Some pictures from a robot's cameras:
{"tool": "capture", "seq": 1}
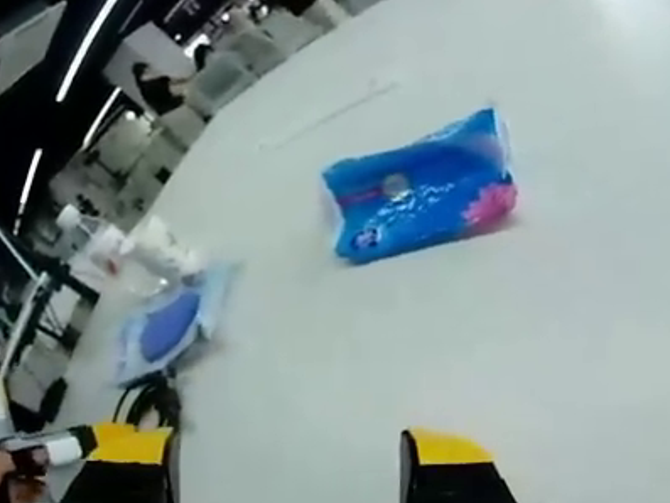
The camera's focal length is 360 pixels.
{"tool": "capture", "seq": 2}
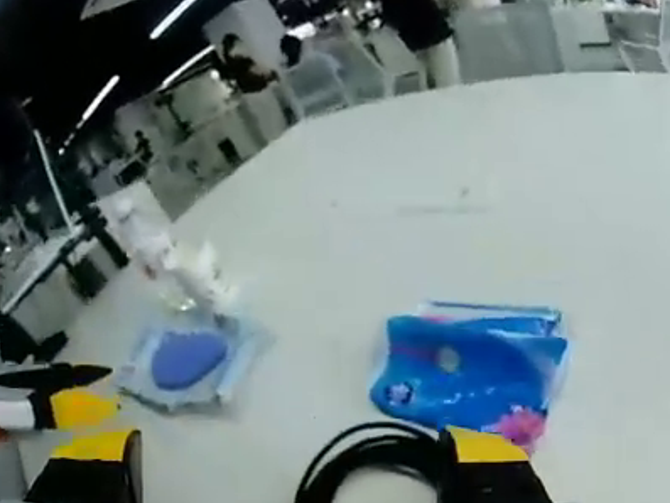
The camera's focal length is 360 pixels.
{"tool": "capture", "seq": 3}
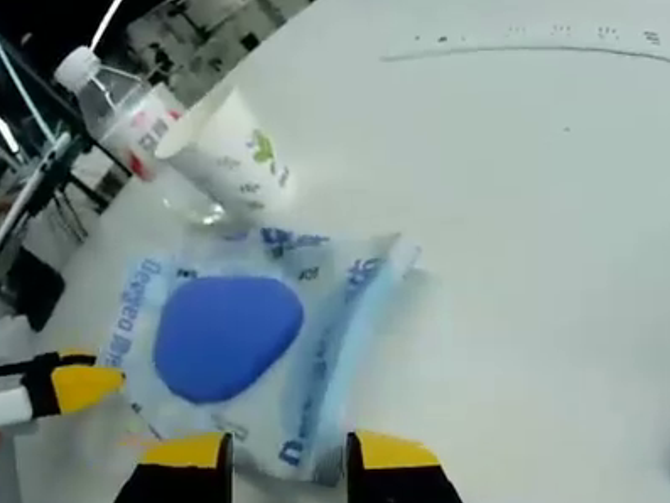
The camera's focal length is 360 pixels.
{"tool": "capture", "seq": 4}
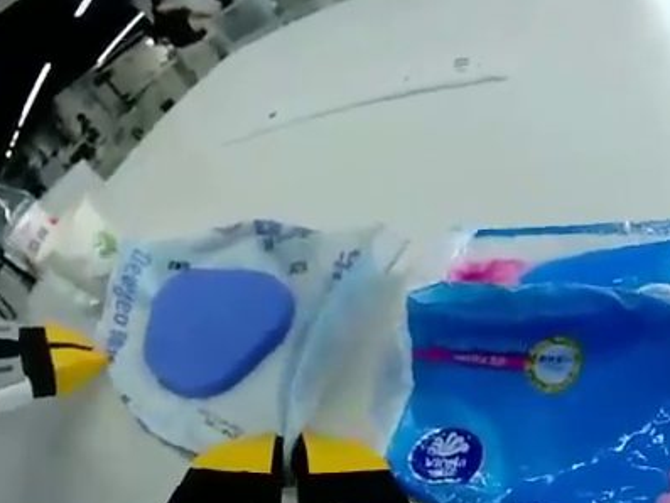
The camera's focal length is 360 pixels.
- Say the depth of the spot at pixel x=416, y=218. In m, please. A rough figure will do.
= 0.17
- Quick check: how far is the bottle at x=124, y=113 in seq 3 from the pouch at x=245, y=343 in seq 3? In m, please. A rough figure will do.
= 0.18
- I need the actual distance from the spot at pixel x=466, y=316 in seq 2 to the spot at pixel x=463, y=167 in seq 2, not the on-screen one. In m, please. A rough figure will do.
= 0.28
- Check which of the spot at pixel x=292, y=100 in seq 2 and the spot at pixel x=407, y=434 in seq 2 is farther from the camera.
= spot at pixel x=292, y=100 in seq 2
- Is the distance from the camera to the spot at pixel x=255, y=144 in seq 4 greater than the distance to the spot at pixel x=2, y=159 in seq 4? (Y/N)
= N
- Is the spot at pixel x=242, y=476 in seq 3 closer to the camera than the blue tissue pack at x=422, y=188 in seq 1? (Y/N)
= Y
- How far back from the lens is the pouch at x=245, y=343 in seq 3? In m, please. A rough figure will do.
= 0.16
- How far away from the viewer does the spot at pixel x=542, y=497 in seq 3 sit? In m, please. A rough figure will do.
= 0.08
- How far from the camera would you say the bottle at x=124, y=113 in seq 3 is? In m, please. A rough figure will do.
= 0.20
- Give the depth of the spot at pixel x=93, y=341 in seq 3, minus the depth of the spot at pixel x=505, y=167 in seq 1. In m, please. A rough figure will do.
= 0.08
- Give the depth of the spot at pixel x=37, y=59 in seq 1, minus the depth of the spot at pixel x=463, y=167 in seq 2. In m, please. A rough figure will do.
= 1.82
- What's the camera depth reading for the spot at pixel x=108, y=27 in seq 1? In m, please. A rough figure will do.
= 3.50
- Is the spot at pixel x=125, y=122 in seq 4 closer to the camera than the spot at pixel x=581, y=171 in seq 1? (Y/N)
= N
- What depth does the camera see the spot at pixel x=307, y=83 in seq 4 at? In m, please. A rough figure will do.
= 0.38
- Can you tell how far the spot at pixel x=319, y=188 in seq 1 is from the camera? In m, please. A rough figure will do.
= 0.34
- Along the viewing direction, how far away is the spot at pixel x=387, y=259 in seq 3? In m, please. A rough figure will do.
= 0.14
